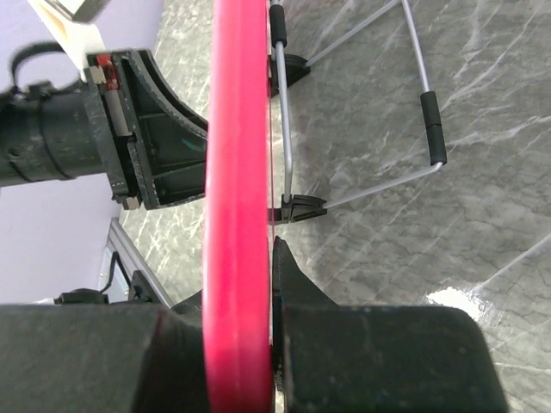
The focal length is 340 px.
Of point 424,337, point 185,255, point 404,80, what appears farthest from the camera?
point 185,255

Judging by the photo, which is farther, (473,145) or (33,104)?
(473,145)

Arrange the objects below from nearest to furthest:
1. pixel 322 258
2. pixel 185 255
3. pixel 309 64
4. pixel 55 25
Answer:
pixel 55 25 < pixel 322 258 < pixel 309 64 < pixel 185 255

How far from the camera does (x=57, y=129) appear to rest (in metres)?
0.204

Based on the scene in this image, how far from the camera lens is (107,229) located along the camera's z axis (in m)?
0.771

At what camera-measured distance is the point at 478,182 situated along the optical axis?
224mm

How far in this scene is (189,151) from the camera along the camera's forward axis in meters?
0.230

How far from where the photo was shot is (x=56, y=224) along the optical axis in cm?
69.8

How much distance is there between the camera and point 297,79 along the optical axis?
35.4cm

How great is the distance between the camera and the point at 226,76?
6.0cm

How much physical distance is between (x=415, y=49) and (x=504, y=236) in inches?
6.08

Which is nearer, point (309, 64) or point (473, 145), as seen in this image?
point (473, 145)

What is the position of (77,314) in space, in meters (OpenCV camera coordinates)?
(-0.020, 0.011, 0.033)

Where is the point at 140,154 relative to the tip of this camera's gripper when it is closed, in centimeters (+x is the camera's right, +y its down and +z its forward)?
(-8.3, -5.0, 6.0)

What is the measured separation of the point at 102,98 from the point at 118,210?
0.633 metres

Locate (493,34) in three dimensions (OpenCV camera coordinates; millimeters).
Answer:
(141, -114, 223)

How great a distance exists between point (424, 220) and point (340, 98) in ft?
0.450

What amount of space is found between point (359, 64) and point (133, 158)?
0.209m

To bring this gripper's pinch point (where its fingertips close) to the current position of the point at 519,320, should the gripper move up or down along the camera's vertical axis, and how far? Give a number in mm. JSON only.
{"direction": "down", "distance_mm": 52}

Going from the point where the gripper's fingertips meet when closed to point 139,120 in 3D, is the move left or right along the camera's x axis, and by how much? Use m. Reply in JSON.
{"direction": "left", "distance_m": 0.082}

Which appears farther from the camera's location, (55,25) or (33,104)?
(33,104)

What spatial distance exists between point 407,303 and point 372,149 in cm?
12.7

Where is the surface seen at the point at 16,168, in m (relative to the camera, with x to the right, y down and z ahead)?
(-0.165, -0.023, 0.207)

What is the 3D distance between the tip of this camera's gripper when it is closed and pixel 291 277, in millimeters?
52

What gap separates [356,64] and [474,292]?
0.691 feet

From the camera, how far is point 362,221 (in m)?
0.289

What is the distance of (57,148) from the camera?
0.207 metres
